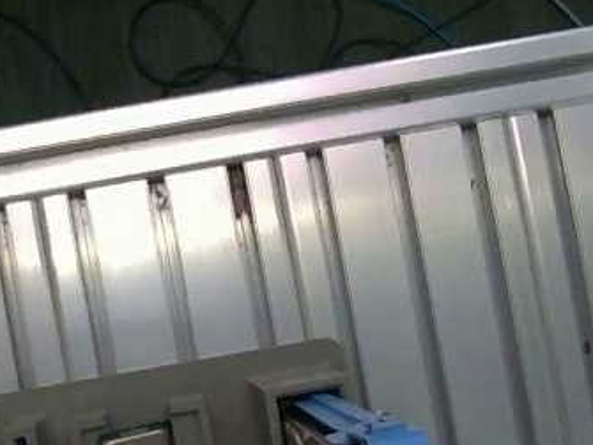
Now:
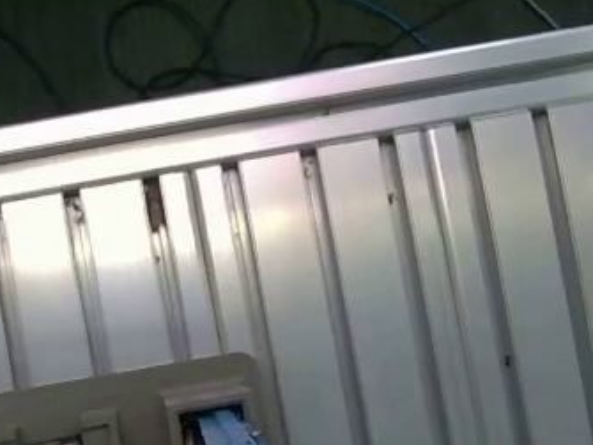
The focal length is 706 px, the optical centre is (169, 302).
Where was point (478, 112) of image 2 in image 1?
[560, 99]
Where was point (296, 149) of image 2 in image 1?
[379, 136]
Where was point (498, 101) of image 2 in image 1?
[579, 89]
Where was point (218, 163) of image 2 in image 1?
[302, 150]
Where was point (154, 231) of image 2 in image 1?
[238, 217]
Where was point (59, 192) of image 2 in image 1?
[143, 178]
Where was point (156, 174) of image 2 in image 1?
[240, 160]
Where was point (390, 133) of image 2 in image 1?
[472, 120]
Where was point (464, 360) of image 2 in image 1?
[546, 346]
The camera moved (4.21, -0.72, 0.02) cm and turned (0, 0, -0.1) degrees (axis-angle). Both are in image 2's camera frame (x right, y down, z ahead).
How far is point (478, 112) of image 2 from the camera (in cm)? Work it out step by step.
Match in image 1: (560, 99)
Lens distortion: small
Corrected for the turn = (560, 99) rotated by (0, 0, 0.1) degrees = (560, 100)
Shift in x = 560 - 478 = 82 px
Pixels from centre = 560 - 169 = 391 px
Depth = (focal length * move right - pixels from centre * move ahead) / shift = (706 * 4.21 - 391 * 0.02) / 82 = (2972.26 - 7.82) / 82 = 2964.44 / 82 = 36.2 cm
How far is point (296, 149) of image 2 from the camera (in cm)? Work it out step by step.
Match in image 1: (379, 136)
Lens distortion: small
Corrected for the turn = (379, 136) rotated by (0, 0, 0.1) degrees = (379, 136)
Shift in x = 379 - 296 = 83 px
Pixels from centre = 379 - 169 = 210 px
Depth = (focal length * move right - pixels from centre * move ahead) / shift = (706 * 4.21 - 210 * 0.02) / 83 = (2972.26 - 4.2) / 83 = 2968.06 / 83 = 35.8 cm
